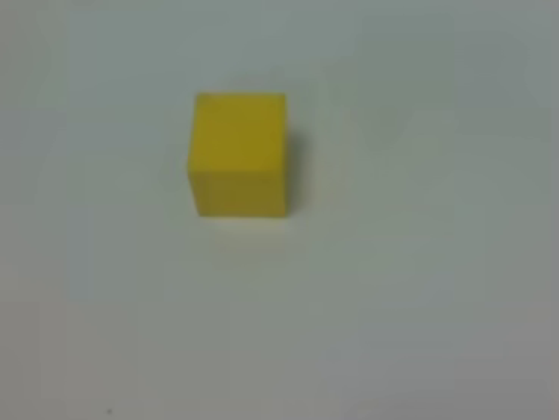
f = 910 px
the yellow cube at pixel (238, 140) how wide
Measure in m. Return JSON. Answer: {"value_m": 0.040}
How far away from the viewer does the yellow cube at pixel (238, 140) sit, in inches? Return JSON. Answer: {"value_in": 15.2}
